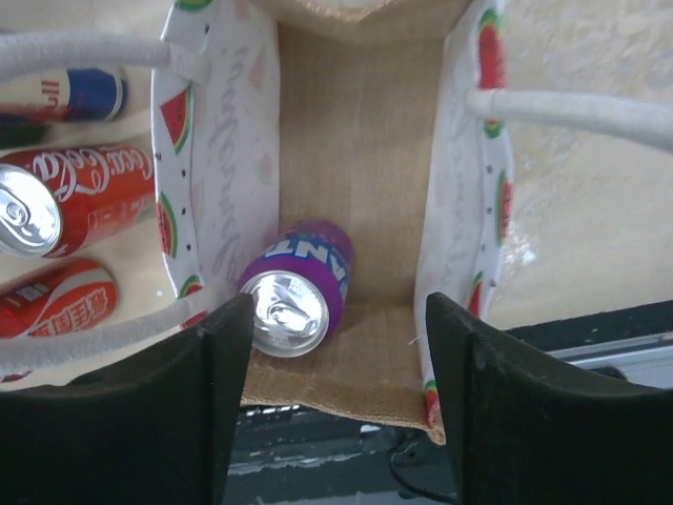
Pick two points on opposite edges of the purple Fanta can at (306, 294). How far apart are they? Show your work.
True size ≈ 6.1 cm
Edge pixels: (264, 251), (336, 326)
Size in the image = √((336 - 264)² + (326 - 251)²) = 104 px
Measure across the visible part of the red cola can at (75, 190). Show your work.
True size ≈ 6.3 cm
Edge pixels: (73, 148), (78, 248)
Size in the image = √((78 - 73)² + (248 - 148)²) = 100 px
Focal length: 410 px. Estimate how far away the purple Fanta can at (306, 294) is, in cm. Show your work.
Depth = focal length × true size / size in the image = 410 × 6.1 / 104 = 24.0 cm
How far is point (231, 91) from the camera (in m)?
0.226
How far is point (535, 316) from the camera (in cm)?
34.3
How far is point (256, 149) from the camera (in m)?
0.278
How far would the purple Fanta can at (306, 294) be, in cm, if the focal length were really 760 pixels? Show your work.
Depth = focal length × true size / size in the image = 760 × 6.1 / 104 = 44.6 cm
